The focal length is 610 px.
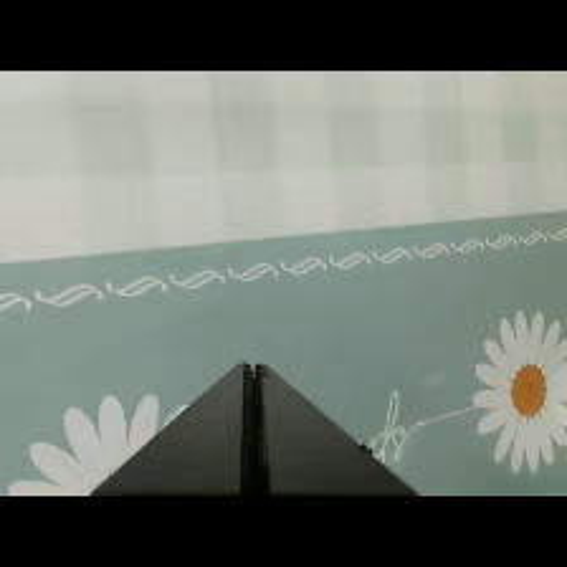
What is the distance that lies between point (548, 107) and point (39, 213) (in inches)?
15.21

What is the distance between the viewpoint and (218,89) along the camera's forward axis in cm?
34.0

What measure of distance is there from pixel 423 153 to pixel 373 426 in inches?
7.31

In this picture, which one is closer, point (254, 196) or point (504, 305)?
point (254, 196)

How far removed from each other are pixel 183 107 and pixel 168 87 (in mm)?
13

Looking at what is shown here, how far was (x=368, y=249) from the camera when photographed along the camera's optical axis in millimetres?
390

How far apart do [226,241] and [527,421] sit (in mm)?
276

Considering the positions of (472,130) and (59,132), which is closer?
(59,132)

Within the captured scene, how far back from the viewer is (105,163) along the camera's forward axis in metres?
0.31

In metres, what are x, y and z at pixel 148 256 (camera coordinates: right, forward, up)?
(-0.061, 0.321, 0.019)

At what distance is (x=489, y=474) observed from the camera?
435mm

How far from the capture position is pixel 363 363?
0.39 meters

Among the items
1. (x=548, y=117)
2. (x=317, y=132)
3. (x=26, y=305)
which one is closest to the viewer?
(x=26, y=305)

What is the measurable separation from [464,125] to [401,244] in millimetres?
104

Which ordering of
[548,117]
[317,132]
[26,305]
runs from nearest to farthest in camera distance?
1. [26,305]
2. [317,132]
3. [548,117]

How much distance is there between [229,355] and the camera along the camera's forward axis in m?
0.34

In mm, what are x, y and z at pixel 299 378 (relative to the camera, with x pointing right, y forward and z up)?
(21, 363, -51)

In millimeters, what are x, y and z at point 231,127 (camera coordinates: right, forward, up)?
(-18, 344, 94)

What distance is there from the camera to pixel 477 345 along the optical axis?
0.43 m

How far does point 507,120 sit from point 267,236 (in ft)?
0.73

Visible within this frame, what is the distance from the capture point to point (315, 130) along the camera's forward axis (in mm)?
370

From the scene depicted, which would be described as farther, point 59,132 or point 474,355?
point 474,355

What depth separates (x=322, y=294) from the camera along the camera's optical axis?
0.37m
